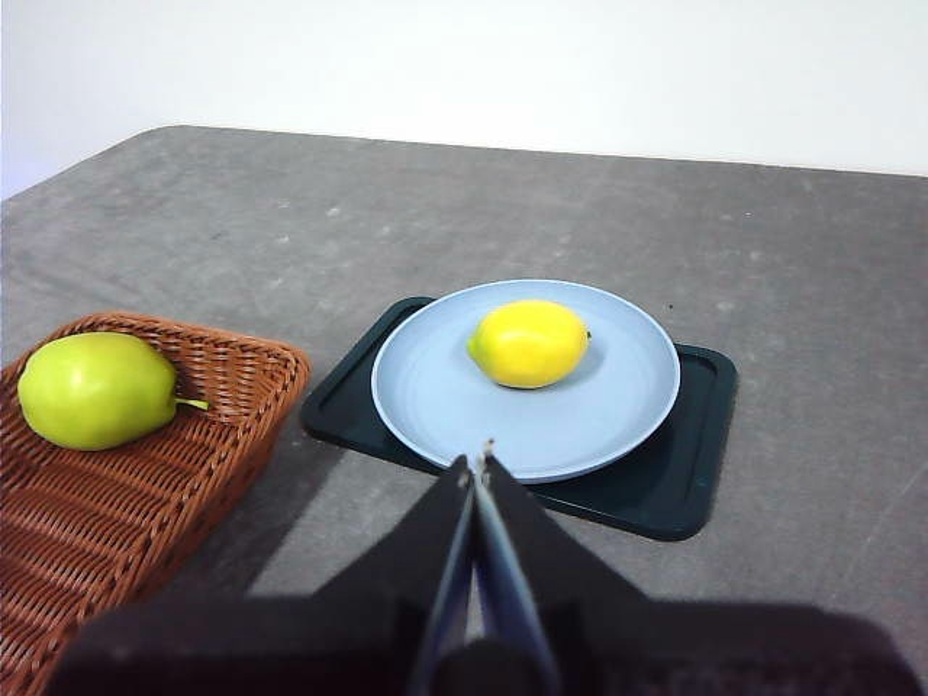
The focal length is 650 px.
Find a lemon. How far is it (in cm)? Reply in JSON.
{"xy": [531, 341], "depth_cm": 40.5}
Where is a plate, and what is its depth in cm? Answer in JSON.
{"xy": [611, 406], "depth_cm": 41.6}
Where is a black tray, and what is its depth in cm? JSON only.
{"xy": [680, 486], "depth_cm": 36.7}
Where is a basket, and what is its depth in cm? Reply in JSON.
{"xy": [145, 479], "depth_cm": 40.8}
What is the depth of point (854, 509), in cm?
35.3
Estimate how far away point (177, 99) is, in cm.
92.8
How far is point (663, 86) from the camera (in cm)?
69.0
